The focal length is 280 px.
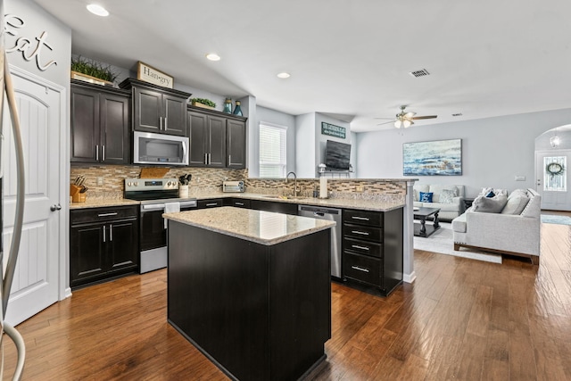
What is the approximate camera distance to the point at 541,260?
398 cm

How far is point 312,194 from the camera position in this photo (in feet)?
13.8

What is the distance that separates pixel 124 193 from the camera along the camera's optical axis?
12.7 feet

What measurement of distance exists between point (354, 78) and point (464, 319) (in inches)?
138

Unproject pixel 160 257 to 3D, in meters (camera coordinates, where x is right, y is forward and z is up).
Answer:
(-1.61, 3.64, -0.86)

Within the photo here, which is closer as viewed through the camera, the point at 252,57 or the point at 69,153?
the point at 69,153

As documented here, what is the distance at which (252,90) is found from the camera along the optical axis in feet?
16.4

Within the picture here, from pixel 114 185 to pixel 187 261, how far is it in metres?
2.43

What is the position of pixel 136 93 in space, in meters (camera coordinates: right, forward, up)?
(-1.89, 3.59, 1.23)

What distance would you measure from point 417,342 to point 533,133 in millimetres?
7529

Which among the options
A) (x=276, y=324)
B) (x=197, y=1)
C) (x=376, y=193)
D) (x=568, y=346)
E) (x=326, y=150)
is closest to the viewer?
(x=276, y=324)

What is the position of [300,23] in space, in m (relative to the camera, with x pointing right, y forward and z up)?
(0.15, 2.82, 1.67)

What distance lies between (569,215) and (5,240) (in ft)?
38.5

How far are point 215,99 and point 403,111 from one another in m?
4.27

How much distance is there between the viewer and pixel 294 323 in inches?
64.9

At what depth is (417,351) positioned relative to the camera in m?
1.95

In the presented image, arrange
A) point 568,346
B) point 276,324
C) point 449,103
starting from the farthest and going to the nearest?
1. point 449,103
2. point 568,346
3. point 276,324

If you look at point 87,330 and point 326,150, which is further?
point 326,150

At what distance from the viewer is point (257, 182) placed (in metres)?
5.08

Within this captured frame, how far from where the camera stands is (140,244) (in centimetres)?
344

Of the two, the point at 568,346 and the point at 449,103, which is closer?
the point at 568,346

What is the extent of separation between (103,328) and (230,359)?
1222 mm

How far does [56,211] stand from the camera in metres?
2.69
